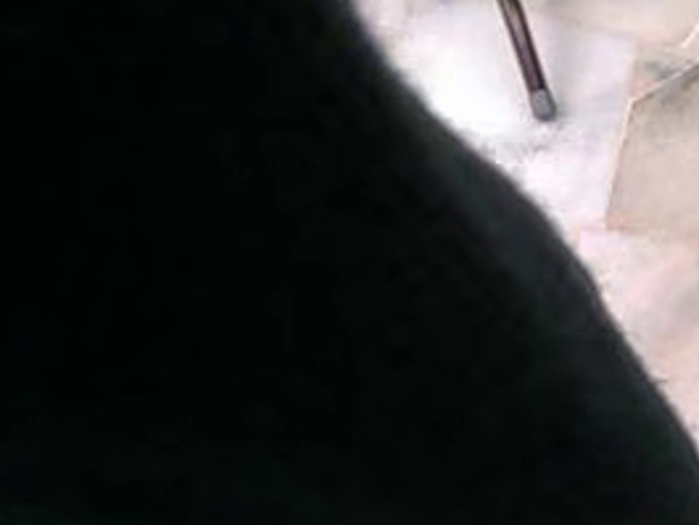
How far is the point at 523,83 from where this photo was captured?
1163mm

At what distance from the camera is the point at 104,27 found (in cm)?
7.1

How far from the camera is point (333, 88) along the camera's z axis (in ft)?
0.25

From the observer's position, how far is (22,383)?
0.247 feet

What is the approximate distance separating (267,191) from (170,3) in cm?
1.5

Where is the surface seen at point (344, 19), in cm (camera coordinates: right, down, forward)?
(0.0, -1.8, 7.9)

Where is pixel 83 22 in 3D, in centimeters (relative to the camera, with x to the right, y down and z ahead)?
(-1.6, -1.5, 7.1)

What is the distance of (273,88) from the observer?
7.4cm

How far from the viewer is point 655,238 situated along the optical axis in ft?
3.25

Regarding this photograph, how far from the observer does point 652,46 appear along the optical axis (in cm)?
113.1

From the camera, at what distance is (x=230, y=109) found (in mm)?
74

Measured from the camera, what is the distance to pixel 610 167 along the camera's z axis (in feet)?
3.45

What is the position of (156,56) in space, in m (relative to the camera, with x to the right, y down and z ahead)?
(-0.012, -0.013, 0.072)
